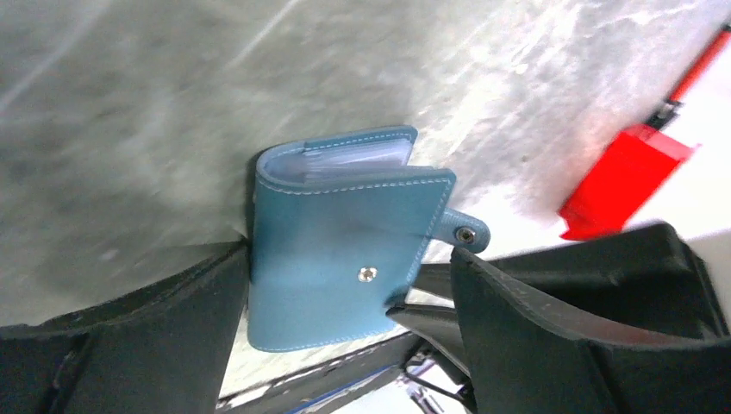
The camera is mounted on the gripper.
[request] Which is closest to the camera between the bin seen at (625, 178) and the card holder seen at (336, 260)?
[reply] the card holder
[request] Please give distance of the shiny metal snap stud seen at (368, 274) from the bin seen at (625, 178). Don't use digits.
[reply] nineteen inches
[request] How much extra distance from the camera does the shiny metal snap stud seen at (368, 274) have compared with the spot at (290, 151)? Don't use digits.
[reply] one inch
[request] How far apart are the card holder seen at (336, 260) and the spot at (178, 49) in real space, point to point? Don't use digits.
[reply] three inches
